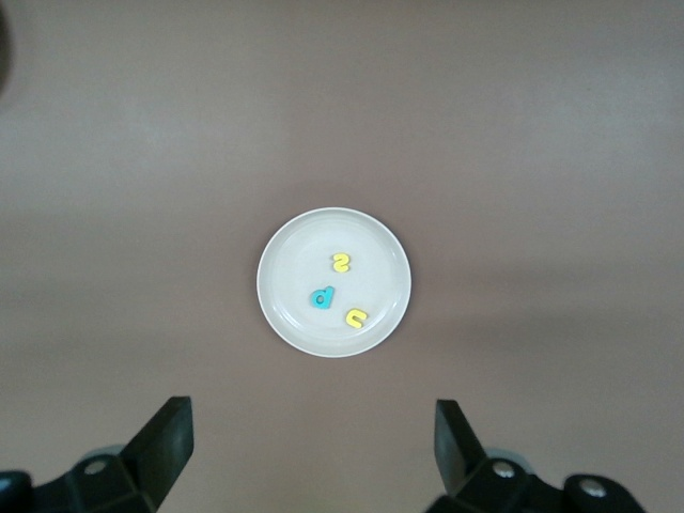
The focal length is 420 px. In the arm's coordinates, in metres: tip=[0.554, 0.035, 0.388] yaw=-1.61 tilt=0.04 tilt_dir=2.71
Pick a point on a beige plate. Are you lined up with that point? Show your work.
Beige plate: pixel (290, 268)
Spot straight below the gripper: (337, 260)
Offset right in the picture ≈ -0.062 m
Offset up in the picture ≈ -0.010 m
Picture right, in the arm's axes = (cos(yaw), sin(yaw)) = (cos(-1.61), sin(-1.61)) = (-0.039, -0.999)
Picture up, in the arm's axes = (-sin(yaw), cos(yaw)) = (0.999, -0.039)
Move = offset right × picture right + offset up × picture up = -0.062 × (-0.039, -0.999) + (-0.010) × (0.999, -0.039) = (-0.008, 0.062) m
New position = tip + move = (0.554, 0.035) + (-0.008, 0.062) = (0.546, 0.097) m
Distance to move = √((-0.008)² + 0.062²) = 0.063 m
Lined up (within 0.02 m)? 0.063 ≥ 0.02, so no
